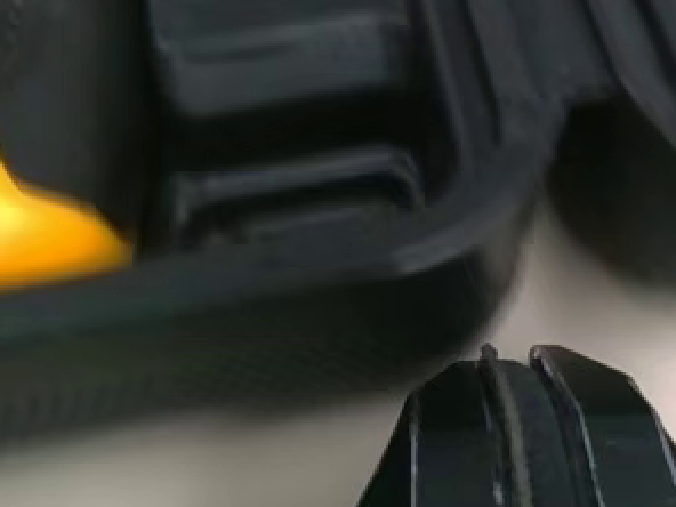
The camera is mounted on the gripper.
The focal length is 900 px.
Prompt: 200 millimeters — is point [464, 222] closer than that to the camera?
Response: Yes

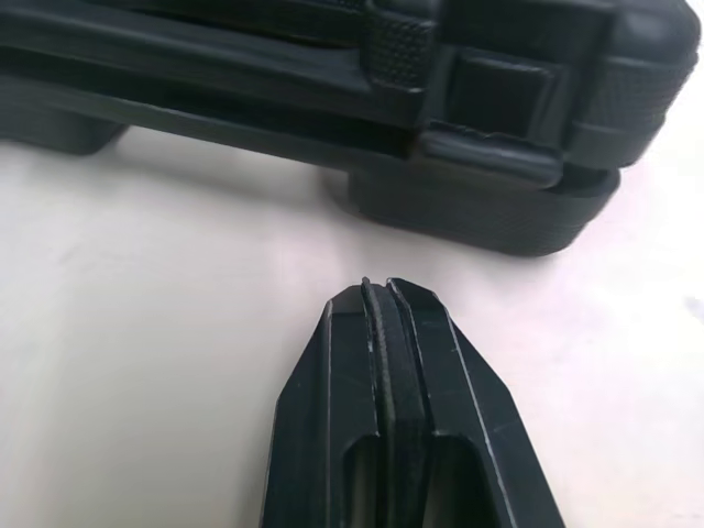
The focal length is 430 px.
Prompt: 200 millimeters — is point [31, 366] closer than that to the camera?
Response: Yes

